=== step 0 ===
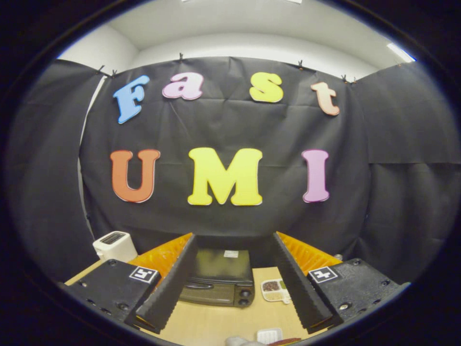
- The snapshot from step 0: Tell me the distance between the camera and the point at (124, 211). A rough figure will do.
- ~668mm.
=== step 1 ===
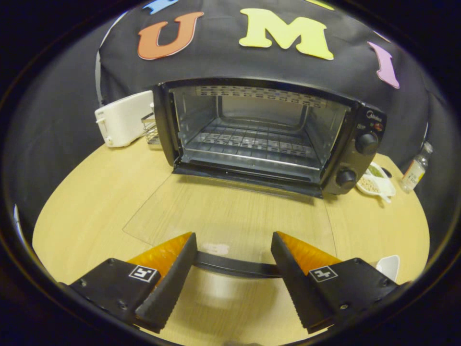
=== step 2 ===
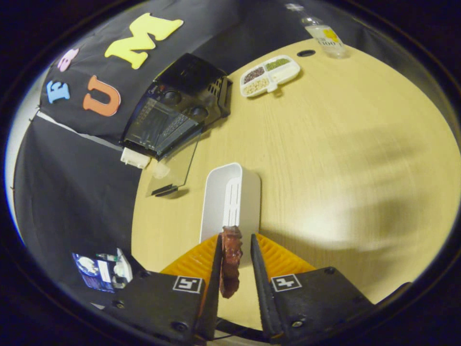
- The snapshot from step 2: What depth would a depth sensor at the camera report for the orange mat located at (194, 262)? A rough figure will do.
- ~90mm.
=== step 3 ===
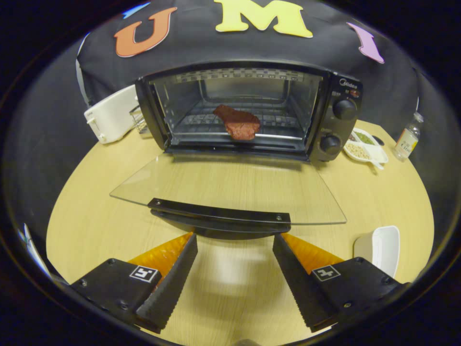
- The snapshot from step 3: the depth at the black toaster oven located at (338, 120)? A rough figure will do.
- ~173mm.
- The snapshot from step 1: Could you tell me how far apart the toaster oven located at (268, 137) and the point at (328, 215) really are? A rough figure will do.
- ~238mm.
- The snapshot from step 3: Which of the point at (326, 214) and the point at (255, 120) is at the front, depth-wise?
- The point at (326, 214).
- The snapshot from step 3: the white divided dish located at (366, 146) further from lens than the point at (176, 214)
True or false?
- True.
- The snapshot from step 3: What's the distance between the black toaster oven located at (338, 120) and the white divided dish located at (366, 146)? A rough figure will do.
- ~234mm.
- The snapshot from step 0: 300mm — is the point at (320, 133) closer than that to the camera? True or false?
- False.
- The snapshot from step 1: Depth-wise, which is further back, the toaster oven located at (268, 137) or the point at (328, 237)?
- The toaster oven located at (268, 137).
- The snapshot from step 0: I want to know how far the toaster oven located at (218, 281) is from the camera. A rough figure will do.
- ~332mm.
